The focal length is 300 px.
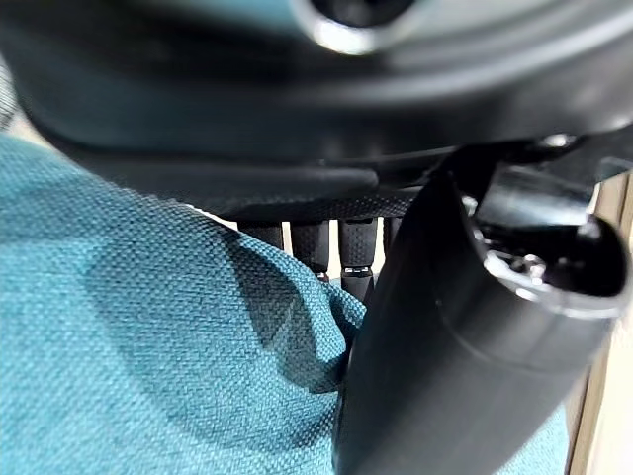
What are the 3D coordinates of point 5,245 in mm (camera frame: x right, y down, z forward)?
(-94, -1, 85)

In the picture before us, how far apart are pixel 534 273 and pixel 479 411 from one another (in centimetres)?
3.3

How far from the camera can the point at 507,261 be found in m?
0.064

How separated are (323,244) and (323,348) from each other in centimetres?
4.2

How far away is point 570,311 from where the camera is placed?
5.3 cm

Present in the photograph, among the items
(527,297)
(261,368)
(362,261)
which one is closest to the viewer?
(527,297)

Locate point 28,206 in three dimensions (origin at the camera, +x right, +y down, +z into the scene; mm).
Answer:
(-85, -12, 84)

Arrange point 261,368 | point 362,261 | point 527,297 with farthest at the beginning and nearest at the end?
point 362,261
point 261,368
point 527,297

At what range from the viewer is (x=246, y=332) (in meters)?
0.082

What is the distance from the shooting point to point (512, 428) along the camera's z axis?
6.8cm

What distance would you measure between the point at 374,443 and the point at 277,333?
40 mm

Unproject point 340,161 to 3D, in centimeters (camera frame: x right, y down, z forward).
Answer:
(0.2, -1.8, 6.4)

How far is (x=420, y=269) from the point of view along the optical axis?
68 mm

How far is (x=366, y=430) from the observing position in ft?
0.277

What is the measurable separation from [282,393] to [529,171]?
8.1 cm

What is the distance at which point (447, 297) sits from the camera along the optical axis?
0.063 meters

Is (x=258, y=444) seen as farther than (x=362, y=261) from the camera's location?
No

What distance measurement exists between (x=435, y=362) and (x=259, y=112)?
0.207 feet

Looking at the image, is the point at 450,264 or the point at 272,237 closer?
the point at 450,264

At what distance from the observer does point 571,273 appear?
6.3 centimetres

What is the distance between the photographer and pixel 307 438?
0.087 meters

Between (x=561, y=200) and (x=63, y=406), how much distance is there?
140 millimetres

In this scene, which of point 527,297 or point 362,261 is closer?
point 527,297
